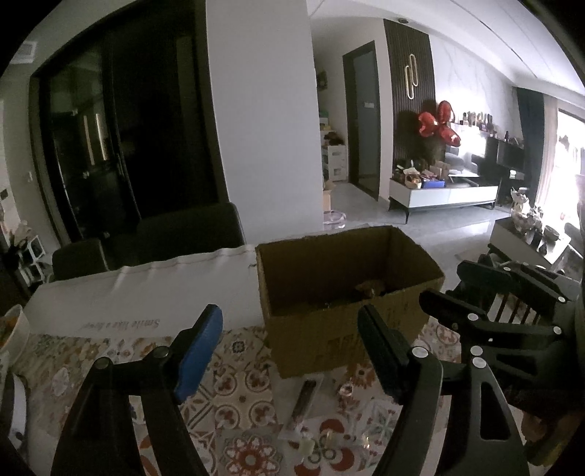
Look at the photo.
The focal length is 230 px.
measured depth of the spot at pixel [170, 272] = 555 millimetres
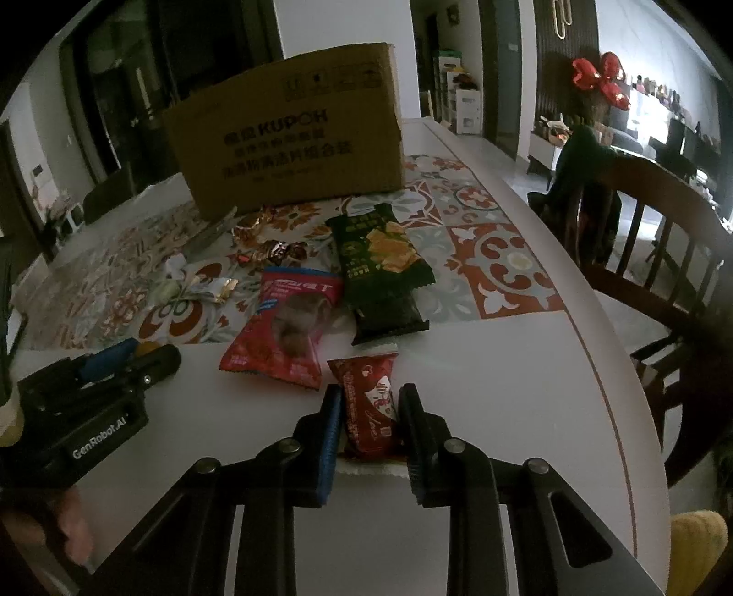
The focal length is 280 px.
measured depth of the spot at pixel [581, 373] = 122 millimetres
